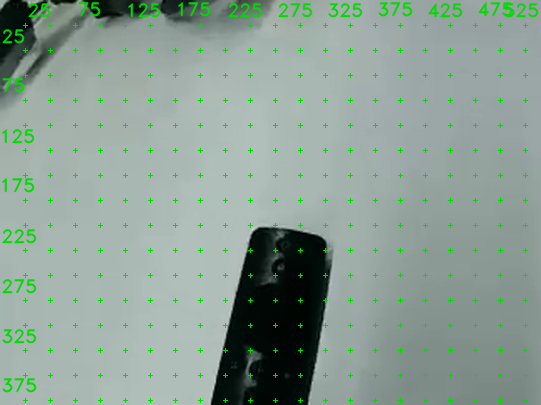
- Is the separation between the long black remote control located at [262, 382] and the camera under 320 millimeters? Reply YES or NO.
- YES
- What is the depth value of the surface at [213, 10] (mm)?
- approx. 305 millimeters
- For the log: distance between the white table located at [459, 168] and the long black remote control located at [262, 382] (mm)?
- approx. 169 millimeters
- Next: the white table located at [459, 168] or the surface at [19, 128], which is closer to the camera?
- the white table located at [459, 168]
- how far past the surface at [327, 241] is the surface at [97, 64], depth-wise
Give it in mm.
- approx. 109 millimeters
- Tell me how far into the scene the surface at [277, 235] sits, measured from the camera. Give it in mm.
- approx. 165 millimeters
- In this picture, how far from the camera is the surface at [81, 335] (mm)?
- approx. 162 millimeters
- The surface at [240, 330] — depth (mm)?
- approx. 148 millimeters
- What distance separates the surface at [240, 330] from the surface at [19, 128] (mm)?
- approx. 275 millimeters
